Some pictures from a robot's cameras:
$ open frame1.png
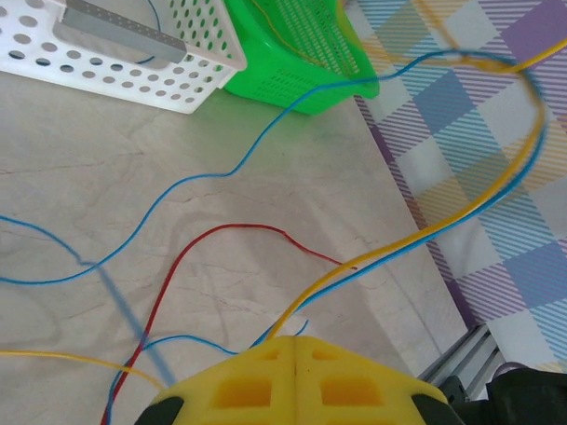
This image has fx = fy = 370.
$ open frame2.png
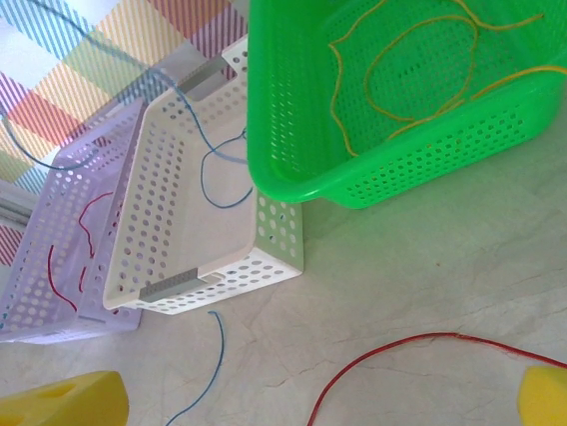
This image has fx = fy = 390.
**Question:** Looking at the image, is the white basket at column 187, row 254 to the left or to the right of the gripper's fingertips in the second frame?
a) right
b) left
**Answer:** b

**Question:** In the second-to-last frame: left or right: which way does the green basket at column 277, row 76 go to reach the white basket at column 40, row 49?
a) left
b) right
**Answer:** a

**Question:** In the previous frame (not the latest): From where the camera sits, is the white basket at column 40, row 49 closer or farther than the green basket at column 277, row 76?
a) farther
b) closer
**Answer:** b

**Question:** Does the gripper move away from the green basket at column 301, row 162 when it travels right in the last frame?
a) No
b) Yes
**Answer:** b

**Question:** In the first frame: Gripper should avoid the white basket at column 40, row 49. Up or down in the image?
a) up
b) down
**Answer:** b

